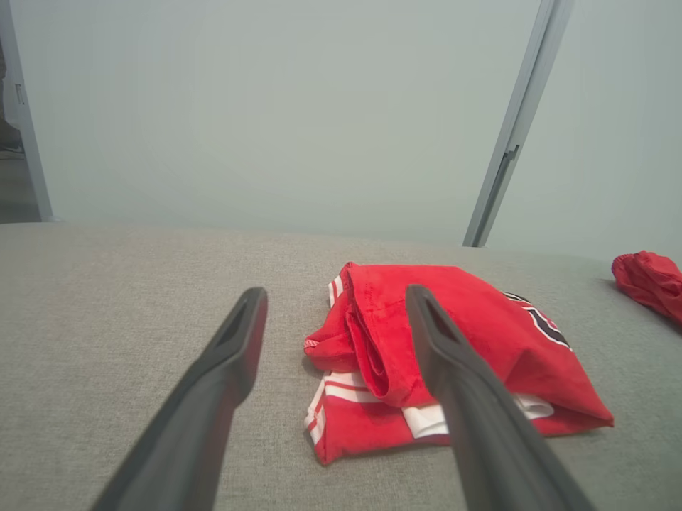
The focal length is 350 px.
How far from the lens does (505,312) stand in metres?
0.26

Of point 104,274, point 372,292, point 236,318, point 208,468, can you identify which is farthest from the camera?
point 104,274

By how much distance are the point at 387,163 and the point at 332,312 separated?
0.56m

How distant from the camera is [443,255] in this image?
0.49 meters

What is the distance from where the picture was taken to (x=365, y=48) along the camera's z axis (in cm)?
67.3

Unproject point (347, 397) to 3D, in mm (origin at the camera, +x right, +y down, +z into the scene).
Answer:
(4, 96, 230)

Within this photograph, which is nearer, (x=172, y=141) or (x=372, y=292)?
(x=372, y=292)

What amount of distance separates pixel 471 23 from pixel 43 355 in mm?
830

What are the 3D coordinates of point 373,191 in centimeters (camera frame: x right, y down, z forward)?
(7.4, -14.5, 79.8)

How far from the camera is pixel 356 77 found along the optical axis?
69.2 centimetres

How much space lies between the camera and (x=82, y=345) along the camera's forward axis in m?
0.26

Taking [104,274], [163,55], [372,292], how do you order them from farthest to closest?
[163,55] → [104,274] → [372,292]

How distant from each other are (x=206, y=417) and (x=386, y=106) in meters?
0.75

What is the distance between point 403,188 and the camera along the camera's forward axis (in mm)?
806

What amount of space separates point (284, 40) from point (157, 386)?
2.074ft

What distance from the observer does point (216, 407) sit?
0.212 ft

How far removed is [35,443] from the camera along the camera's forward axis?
19.1 cm

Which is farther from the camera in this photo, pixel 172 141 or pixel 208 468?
pixel 172 141

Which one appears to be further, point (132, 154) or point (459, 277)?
point (132, 154)

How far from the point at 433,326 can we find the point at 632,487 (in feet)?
0.86

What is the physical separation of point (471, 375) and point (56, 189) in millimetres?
878

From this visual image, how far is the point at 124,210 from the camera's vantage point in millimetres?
730

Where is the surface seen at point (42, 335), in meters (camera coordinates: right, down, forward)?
(-0.233, 0.062, 0.262)
